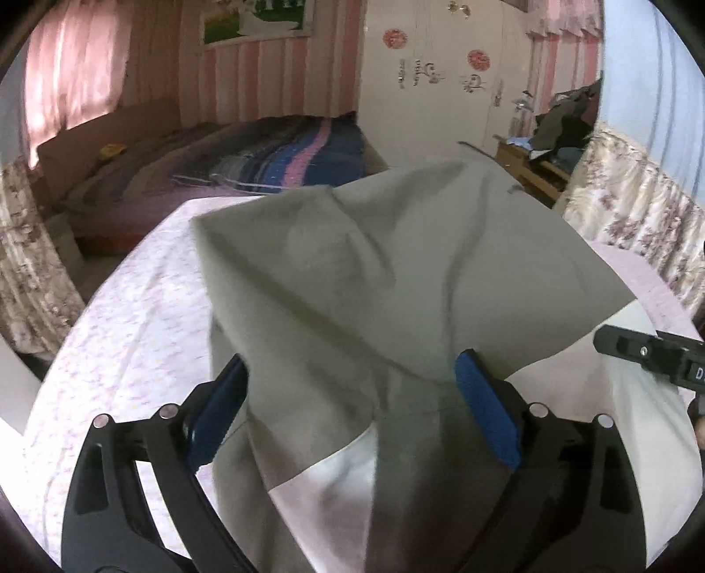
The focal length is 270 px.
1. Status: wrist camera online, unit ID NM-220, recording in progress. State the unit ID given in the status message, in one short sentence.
The unit ID is NM-220.
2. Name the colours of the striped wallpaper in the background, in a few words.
Pink and white
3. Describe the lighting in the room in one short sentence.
The room is brightly lit, with light coming through the curtain on the left.
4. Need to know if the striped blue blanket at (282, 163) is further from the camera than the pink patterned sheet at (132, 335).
yes
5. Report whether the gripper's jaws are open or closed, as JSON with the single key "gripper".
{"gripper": "open"}
